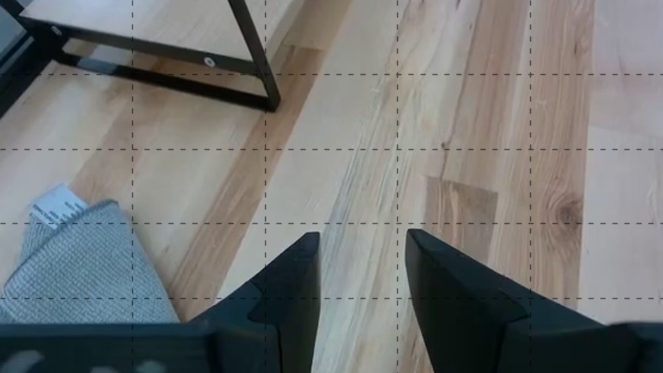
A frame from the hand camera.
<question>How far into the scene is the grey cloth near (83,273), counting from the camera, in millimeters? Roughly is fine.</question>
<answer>189 mm.</answer>
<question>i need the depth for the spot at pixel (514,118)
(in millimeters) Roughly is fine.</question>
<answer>241 mm.</answer>
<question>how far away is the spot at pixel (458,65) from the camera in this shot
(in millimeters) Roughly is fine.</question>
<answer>264 mm.</answer>
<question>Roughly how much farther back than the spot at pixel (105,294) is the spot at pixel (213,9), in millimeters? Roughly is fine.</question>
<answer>63 mm.</answer>
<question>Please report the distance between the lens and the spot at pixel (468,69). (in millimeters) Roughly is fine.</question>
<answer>262 mm.</answer>
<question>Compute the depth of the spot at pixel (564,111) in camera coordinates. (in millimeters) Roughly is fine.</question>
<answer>239 mm.</answer>
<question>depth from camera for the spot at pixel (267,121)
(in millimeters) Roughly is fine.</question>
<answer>260 mm.</answer>
